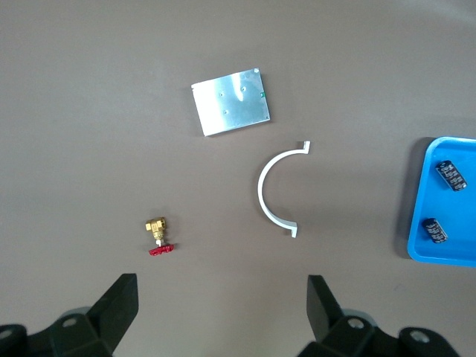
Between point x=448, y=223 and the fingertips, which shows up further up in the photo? point x=448, y=223
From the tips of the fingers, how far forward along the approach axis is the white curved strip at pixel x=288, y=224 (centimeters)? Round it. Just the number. 43
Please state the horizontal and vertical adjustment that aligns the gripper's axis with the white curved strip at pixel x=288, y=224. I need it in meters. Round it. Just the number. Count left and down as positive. (-0.11, 0.07)
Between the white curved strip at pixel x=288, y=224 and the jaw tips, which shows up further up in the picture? the white curved strip at pixel x=288, y=224
